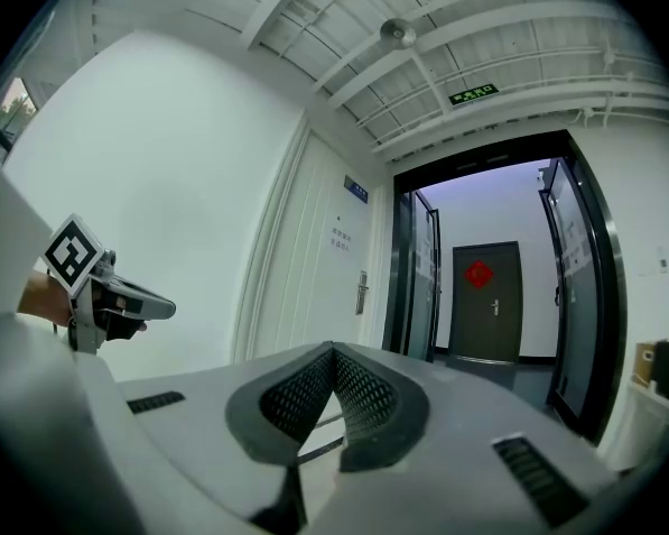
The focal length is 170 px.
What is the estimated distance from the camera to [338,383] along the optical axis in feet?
0.321

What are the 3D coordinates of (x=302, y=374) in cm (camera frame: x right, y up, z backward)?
(-1.6, -5.4, -7.7)

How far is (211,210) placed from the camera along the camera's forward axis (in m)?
0.599

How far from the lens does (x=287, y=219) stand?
888 mm

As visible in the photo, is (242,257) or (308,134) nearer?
(242,257)

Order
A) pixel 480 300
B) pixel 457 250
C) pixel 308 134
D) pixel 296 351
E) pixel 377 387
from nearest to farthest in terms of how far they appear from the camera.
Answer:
1. pixel 377 387
2. pixel 296 351
3. pixel 308 134
4. pixel 480 300
5. pixel 457 250

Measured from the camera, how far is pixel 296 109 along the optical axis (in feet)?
2.950

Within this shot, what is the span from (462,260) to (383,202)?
2897 millimetres

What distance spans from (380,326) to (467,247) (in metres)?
3.221

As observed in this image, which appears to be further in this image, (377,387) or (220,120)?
(220,120)

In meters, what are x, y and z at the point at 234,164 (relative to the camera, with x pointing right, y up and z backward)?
(-0.474, 0.488, -0.659)

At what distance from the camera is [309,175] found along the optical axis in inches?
39.60

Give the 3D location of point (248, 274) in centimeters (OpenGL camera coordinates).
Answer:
(-37.6, -3.1, -69.1)

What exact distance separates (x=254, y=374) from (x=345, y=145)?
1.621m

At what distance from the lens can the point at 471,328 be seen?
2.732m

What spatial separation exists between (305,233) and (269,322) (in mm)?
524

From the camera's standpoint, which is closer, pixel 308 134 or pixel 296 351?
pixel 296 351

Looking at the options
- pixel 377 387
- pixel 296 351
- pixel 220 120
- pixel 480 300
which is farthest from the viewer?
pixel 480 300

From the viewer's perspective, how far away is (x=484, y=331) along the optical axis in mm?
2517

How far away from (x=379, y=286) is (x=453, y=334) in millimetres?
2906

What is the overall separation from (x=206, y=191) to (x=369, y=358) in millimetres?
836

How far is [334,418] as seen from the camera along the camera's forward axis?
1.016 metres

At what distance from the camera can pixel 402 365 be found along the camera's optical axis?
0.077 metres
